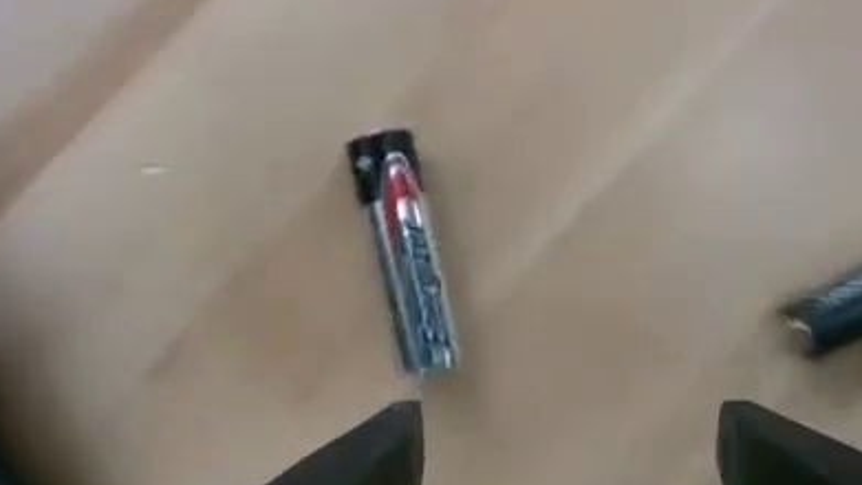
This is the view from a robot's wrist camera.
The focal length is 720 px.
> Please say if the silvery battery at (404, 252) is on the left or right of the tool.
left
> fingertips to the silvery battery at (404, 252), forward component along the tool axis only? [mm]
43
